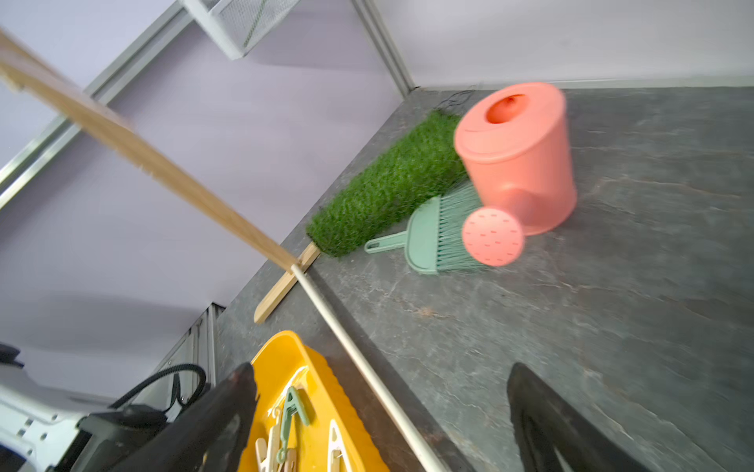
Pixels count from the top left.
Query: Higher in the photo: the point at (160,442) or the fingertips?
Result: the fingertips
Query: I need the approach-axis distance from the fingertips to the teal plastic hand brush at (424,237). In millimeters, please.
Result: 265 mm
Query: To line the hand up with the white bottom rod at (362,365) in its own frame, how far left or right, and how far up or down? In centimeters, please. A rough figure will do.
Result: 2 cm left, then 18 cm down
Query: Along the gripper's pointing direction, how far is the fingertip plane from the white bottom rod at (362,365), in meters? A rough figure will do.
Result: 0.14 m
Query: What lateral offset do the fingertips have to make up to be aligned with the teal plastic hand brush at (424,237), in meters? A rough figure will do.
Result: 0.06 m right
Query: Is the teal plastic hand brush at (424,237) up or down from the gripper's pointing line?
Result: down
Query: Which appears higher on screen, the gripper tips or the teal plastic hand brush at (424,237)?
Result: the teal plastic hand brush at (424,237)
